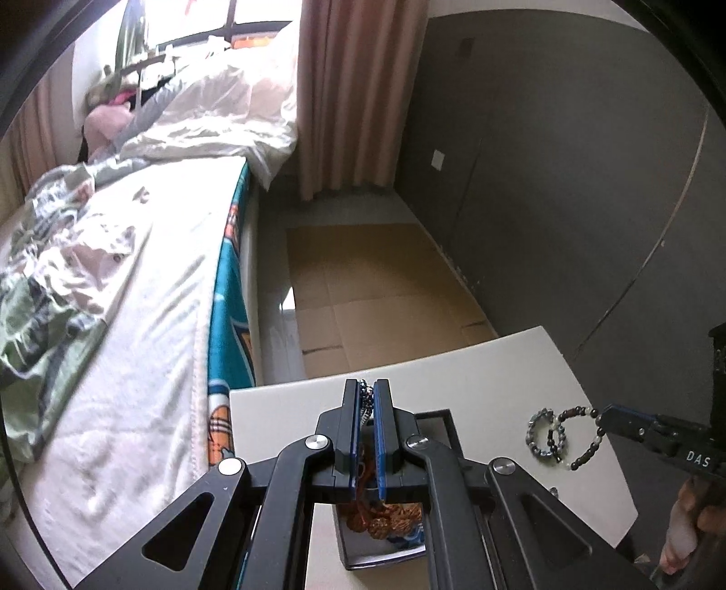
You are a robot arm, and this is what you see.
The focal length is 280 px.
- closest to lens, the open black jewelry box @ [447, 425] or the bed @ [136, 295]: open black jewelry box
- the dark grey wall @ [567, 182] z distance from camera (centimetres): 56
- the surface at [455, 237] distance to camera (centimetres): 115
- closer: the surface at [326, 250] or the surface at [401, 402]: surface at [401, 402]
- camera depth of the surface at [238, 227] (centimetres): 55
